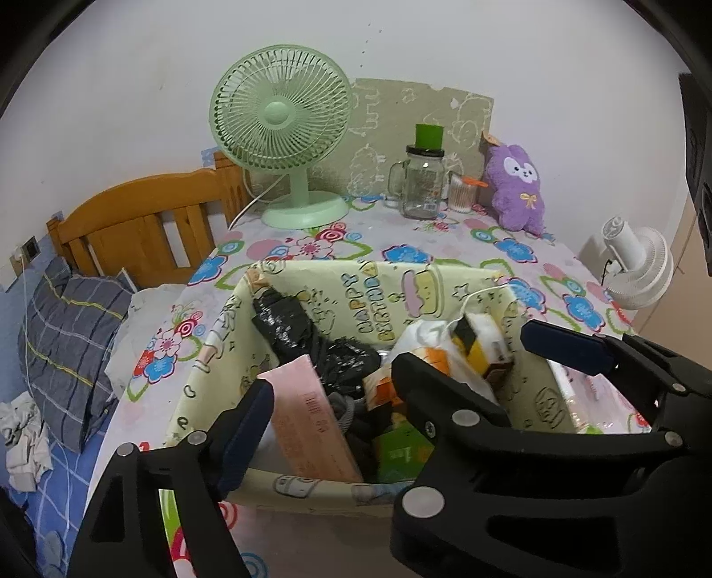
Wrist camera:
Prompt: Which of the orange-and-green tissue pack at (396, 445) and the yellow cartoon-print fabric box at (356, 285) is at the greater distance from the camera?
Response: the yellow cartoon-print fabric box

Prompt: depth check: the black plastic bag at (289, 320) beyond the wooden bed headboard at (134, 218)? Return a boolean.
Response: false

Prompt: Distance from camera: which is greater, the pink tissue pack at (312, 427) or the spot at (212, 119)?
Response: the spot at (212, 119)

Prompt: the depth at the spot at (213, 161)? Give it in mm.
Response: 513 millimetres

